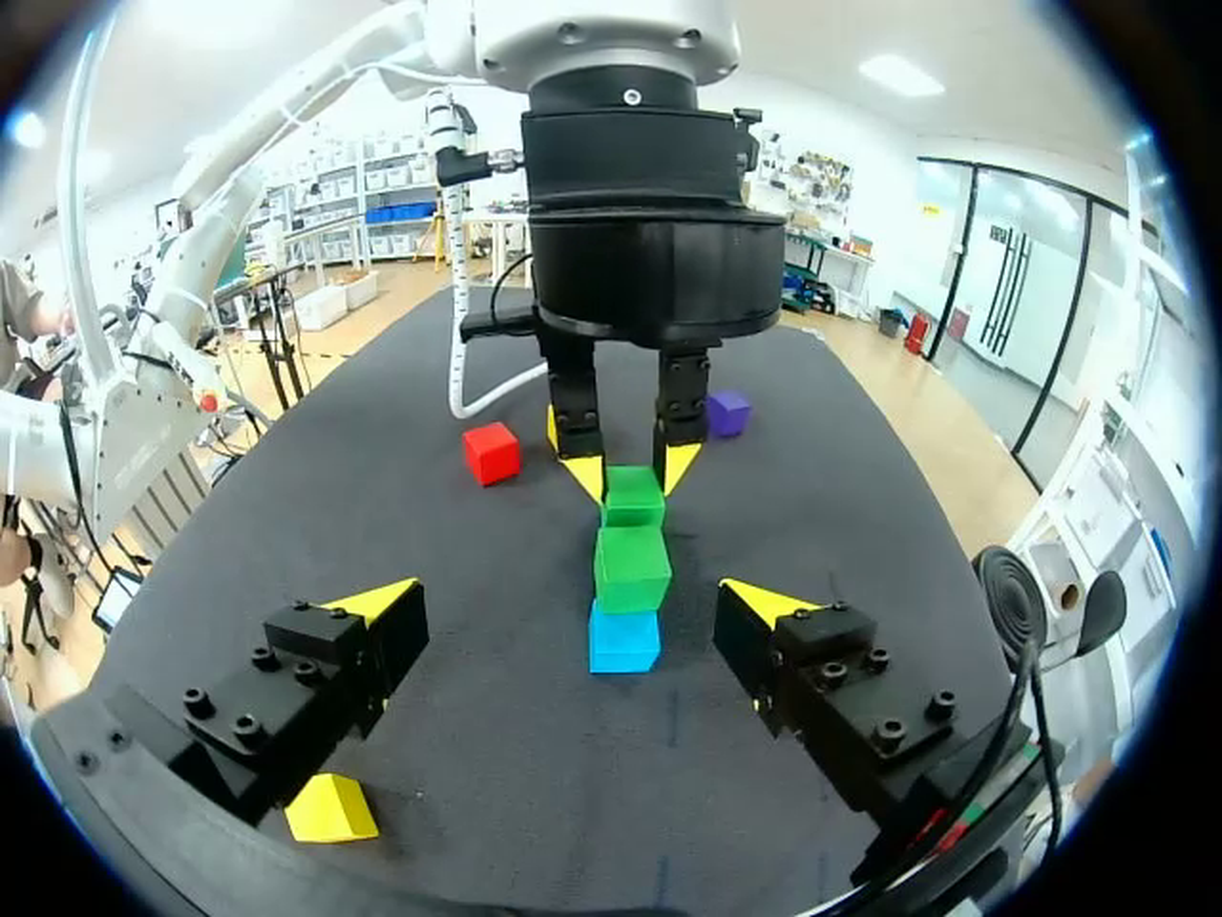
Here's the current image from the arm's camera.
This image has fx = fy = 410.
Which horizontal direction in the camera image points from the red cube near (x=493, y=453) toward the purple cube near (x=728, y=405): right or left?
Right.

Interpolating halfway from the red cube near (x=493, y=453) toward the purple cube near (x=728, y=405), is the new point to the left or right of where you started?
Right.

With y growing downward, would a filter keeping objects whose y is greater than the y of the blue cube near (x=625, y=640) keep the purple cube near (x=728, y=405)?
No.

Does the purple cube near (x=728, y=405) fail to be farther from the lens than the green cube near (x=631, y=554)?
No.

